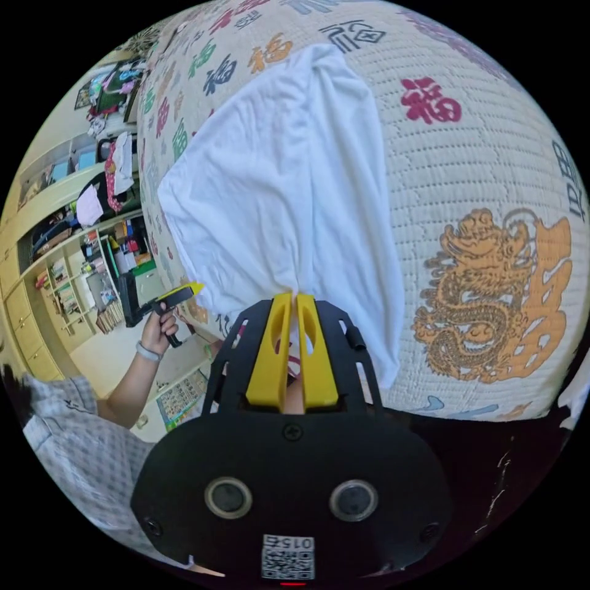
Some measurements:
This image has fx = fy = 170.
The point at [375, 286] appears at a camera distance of 12.5 cm.
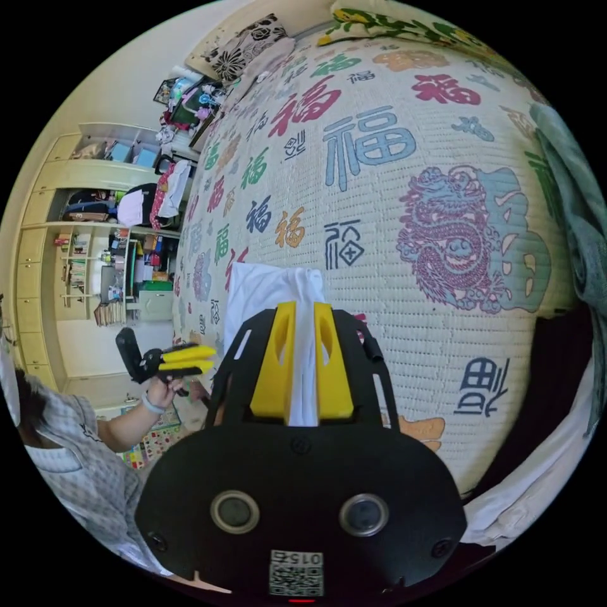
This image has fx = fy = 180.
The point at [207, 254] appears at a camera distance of 43.5 cm.
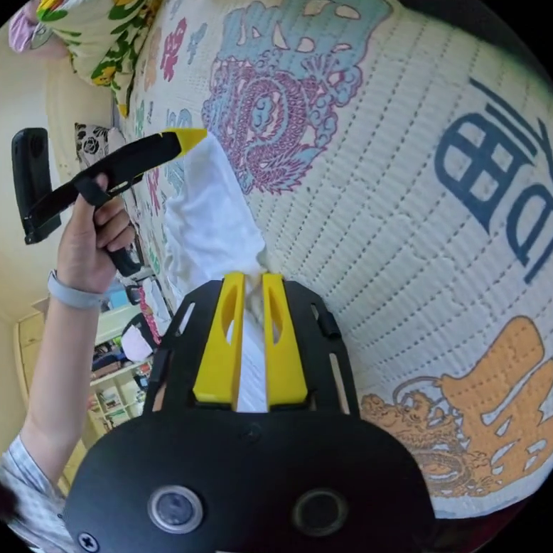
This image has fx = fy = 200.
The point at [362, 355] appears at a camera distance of 10.1 cm.
